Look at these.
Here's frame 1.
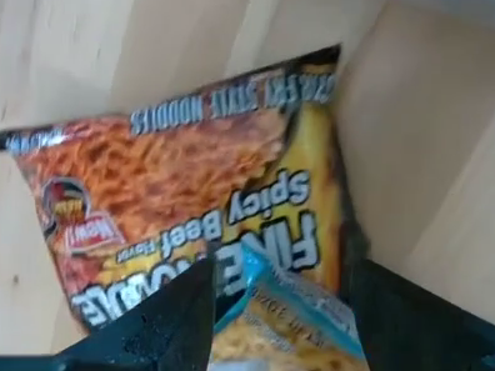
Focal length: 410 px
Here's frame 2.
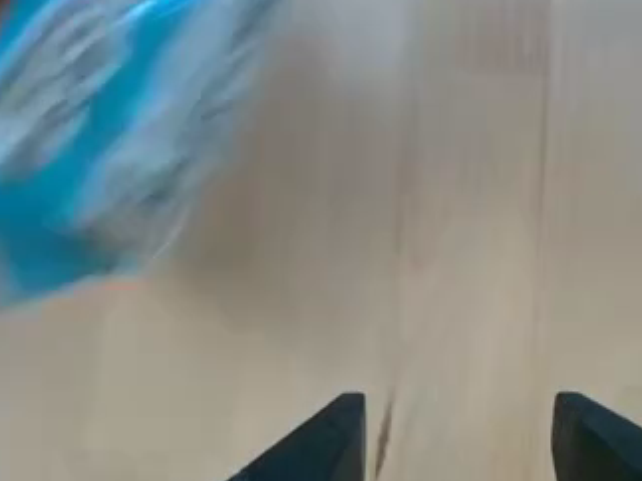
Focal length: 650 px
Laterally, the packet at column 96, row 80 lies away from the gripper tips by 7.2 centimetres left.
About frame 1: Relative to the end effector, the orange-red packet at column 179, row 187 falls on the left.
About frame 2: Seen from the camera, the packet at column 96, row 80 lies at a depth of 13.2 centimetres.
